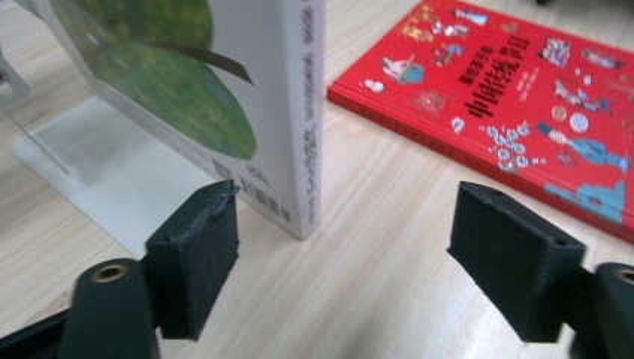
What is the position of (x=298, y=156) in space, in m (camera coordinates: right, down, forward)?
(-0.006, -0.008, 0.112)

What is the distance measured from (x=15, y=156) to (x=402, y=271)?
0.229 m

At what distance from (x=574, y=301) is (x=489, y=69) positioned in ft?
0.677

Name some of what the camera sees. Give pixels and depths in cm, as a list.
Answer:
- green cover (223,90): 10.9 cm
- red book (515,96): 21.4 cm

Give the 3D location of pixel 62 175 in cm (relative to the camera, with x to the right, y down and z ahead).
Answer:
(-14.4, -0.2, 18.2)

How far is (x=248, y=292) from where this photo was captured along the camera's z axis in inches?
5.79

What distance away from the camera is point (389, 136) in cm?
20.5

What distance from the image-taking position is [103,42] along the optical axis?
14.9 centimetres

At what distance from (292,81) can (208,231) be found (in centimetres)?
4.4

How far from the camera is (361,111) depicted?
0.697 ft

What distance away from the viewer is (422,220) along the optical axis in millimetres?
170

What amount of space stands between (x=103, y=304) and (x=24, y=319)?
0.130 m

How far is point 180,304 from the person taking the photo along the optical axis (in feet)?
0.219

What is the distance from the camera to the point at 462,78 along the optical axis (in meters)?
0.224

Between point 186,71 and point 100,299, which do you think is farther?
point 186,71

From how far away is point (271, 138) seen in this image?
0.111m

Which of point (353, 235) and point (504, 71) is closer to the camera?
point (353, 235)
